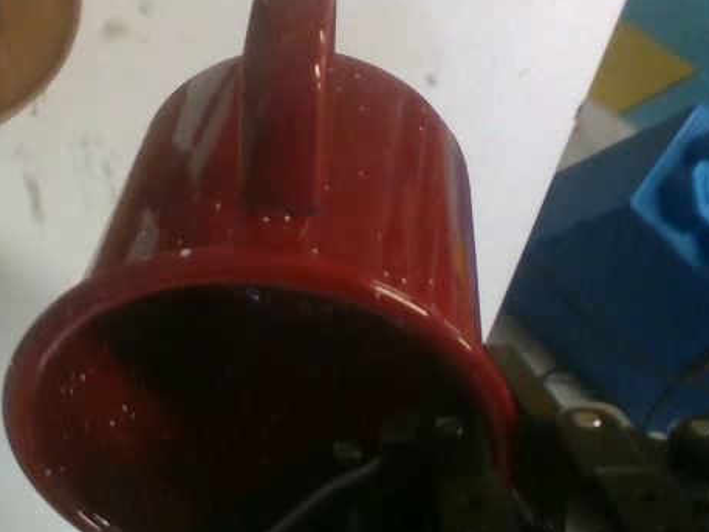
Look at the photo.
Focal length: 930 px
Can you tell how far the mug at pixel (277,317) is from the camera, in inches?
~8.6 in.
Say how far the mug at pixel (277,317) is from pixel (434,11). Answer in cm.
~33.9 cm.
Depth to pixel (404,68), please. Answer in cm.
~49.8 cm.
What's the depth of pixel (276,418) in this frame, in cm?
~21.6 cm.
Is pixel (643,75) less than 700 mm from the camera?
No.
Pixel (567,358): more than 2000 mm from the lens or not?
No.
